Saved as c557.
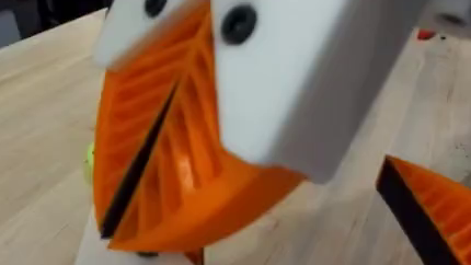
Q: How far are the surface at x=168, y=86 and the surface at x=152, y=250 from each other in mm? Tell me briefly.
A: 57 millimetres or so.
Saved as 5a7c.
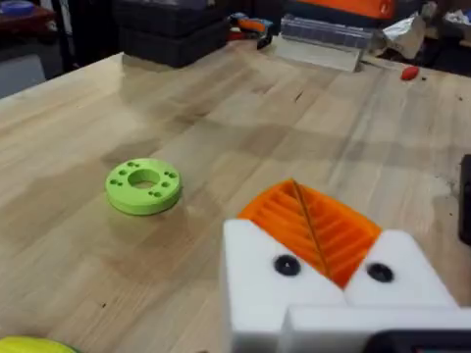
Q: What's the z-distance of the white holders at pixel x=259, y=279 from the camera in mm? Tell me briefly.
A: Around 106 millimetres.
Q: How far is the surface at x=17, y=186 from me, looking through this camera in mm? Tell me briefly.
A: About 419 millimetres from the camera.
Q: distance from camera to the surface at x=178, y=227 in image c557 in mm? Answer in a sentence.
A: Its depth is about 120 millimetres.
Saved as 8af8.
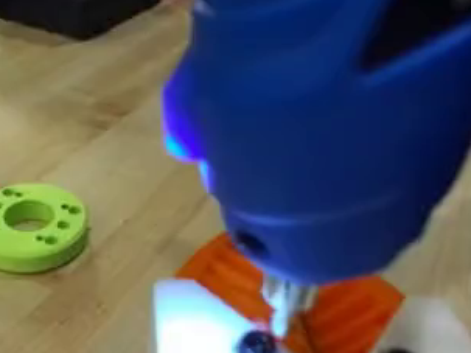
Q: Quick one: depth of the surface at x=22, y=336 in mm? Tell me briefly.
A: 339 millimetres, roughly.
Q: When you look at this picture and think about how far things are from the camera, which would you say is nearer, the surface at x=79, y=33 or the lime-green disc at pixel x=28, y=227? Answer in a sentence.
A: The lime-green disc at pixel x=28, y=227 is closer.
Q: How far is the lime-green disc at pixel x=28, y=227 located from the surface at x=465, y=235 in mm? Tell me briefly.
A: About 360 millimetres, straight-line.
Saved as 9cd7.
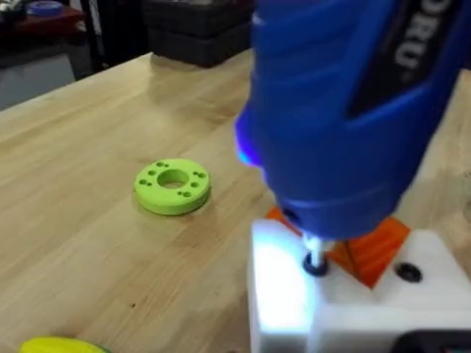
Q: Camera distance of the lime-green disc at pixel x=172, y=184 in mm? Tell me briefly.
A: About 448 millimetres from the camera.
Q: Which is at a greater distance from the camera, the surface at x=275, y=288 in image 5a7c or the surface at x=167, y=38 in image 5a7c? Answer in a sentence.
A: That's the surface at x=167, y=38 in image 5a7c.
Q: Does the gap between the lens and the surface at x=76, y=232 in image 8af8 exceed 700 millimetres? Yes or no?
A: no
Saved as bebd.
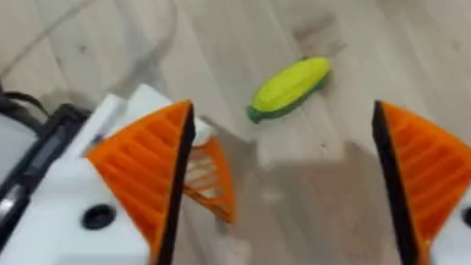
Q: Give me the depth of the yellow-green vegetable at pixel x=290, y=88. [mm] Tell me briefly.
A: Maybe 416 millimetres.
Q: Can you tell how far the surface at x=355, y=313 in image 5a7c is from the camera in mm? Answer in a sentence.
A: It's roughly 89 millimetres from the lens.
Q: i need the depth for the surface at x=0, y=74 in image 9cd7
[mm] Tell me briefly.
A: 1392 millimetres from the camera.
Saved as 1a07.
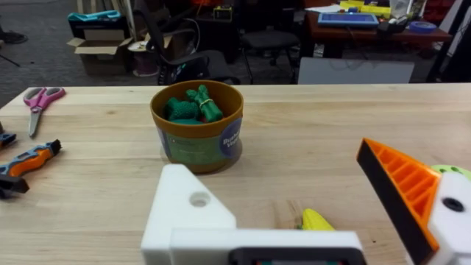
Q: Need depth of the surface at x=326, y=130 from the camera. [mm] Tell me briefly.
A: 512 millimetres, roughly.
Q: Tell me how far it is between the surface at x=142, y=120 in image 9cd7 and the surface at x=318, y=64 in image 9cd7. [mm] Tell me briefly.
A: 521 millimetres or so.
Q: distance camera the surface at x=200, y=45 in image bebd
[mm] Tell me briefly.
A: 458 millimetres or so.
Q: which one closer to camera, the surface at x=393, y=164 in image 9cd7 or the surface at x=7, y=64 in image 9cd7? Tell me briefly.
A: the surface at x=393, y=164 in image 9cd7
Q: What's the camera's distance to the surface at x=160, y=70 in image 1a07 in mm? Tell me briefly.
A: 1753 millimetres, roughly.
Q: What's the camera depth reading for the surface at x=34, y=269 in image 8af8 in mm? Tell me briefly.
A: About 381 millimetres from the camera.
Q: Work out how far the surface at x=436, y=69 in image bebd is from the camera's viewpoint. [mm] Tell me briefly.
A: About 434 millimetres from the camera.
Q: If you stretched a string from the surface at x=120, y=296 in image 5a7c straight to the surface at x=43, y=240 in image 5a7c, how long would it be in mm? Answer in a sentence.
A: That's roughly 112 millimetres.
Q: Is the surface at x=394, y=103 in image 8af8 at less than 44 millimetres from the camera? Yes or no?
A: no
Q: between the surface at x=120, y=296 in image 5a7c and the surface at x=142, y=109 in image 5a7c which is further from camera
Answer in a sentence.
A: The surface at x=142, y=109 in image 5a7c is more distant.
